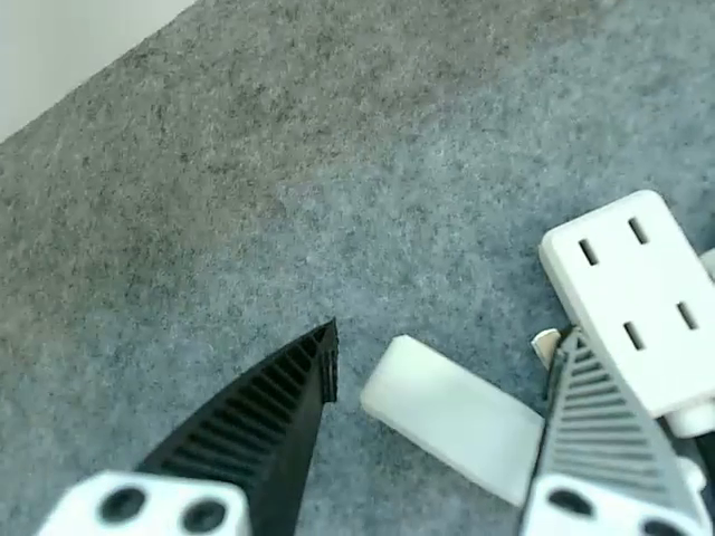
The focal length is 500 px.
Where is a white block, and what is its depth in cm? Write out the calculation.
Location: (453, 411)
Edges: (435, 457), (482, 379)
Size in pixels = √((482 − 435)² + (457 − 379)²) = 91 px
True size ≈ 2.0 cm
Distance = focal length × true size / size in pixels = 500 × 2.0 / 91 = 11.0 cm
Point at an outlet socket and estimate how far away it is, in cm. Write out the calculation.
Location: (627, 286)
Edges: (597, 210), (693, 403)
Size in pixels = √((693 − 597)² + (403 − 210)²) = 216 px
True size ≈ 4.7 cm
Distance = focal length × true size / size in pixels = 500 × 4.7 / 216 = 10.9 cm
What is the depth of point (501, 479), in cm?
10.7
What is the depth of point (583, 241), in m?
0.12
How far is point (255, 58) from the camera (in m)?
0.18
